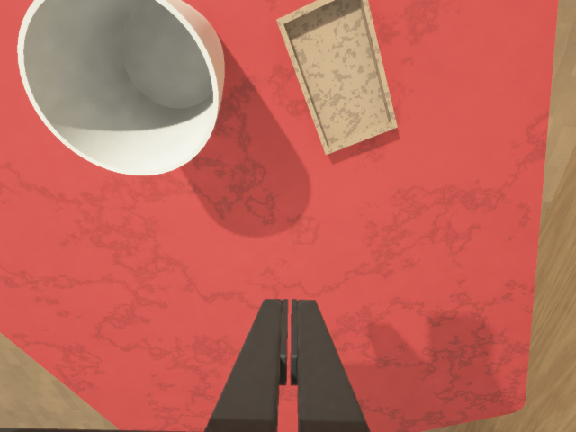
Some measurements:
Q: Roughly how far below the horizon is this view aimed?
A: 57°
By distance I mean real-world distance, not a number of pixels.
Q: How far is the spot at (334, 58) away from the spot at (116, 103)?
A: 11 centimeters
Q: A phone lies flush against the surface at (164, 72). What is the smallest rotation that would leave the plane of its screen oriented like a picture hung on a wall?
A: 90°
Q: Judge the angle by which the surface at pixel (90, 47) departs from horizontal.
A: 84°
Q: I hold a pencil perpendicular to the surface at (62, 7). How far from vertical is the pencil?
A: 87°
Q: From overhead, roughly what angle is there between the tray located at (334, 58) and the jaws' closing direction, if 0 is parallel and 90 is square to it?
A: 68°
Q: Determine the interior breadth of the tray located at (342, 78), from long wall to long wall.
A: 4 centimeters
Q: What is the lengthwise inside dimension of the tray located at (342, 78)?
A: 7 centimeters
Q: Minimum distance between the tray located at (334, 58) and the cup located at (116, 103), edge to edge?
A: 3 centimeters
